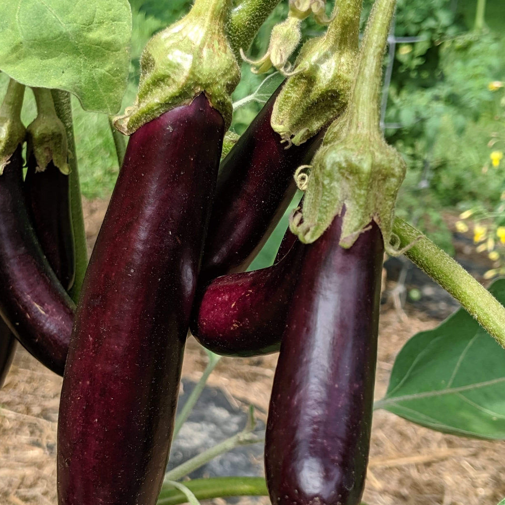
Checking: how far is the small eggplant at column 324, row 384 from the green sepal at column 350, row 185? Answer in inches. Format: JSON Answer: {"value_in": 2.9}
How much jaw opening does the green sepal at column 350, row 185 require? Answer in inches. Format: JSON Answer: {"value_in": 1.8}
